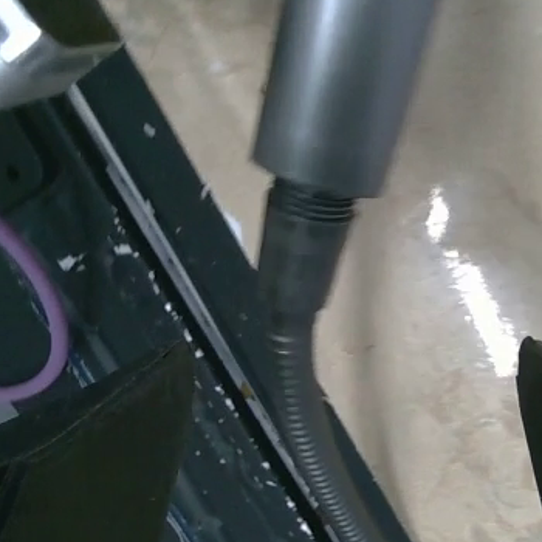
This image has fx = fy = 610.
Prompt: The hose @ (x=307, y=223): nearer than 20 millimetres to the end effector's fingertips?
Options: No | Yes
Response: No

